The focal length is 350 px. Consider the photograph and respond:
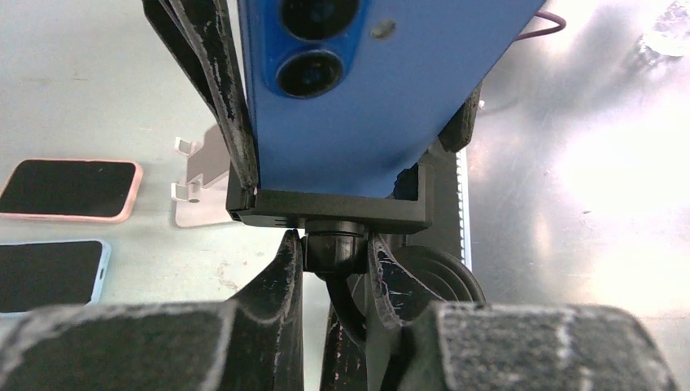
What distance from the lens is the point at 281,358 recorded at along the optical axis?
51 mm

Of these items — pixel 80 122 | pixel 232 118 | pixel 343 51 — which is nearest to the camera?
pixel 343 51

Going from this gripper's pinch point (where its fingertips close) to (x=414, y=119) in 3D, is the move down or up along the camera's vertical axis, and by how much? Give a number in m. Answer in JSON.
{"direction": "up", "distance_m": 0.040}

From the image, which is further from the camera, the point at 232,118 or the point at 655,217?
the point at 655,217

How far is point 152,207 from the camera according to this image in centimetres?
39.6

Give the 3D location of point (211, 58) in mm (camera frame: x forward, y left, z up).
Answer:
(88, 34, 35)

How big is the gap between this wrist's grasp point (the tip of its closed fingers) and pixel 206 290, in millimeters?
261

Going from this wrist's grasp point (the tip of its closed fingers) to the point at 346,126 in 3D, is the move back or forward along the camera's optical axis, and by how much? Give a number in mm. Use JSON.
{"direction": "back", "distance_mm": 50}

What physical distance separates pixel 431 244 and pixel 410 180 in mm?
256

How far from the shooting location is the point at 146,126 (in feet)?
1.467

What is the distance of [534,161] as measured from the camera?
1.380ft

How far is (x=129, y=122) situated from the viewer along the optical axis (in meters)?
0.450

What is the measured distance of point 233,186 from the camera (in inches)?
4.81

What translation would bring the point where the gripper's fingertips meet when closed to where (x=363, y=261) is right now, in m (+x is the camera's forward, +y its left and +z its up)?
(-0.043, -0.007, -0.002)

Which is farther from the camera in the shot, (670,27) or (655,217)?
(670,27)

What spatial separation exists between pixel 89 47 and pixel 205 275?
413 millimetres

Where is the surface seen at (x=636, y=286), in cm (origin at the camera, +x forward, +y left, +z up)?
(35.3, -29.5, -9.2)

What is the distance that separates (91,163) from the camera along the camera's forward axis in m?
0.408

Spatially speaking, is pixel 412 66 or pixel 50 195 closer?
pixel 412 66

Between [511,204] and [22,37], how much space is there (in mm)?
730

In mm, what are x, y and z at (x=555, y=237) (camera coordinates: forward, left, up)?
(377, -225, -44)

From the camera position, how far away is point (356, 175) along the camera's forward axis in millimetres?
124

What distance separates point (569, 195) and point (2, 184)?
0.662m

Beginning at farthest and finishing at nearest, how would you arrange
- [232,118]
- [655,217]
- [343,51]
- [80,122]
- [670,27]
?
1. [670,27]
2. [80,122]
3. [655,217]
4. [232,118]
5. [343,51]

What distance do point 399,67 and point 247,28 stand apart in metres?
0.035

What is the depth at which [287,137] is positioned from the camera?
100mm
